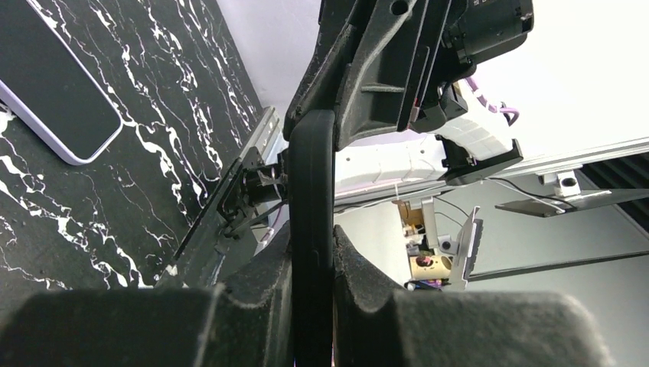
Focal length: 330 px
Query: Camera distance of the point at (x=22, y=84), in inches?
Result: Around 9.4 inches
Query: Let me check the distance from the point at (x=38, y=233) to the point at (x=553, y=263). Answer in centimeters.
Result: Around 346.0 centimeters
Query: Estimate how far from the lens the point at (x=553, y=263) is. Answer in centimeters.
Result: Around 281.2 centimeters
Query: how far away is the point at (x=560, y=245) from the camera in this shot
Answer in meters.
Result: Around 2.880 meters
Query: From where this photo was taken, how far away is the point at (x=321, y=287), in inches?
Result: Around 3.5 inches
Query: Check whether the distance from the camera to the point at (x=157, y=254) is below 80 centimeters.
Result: Yes
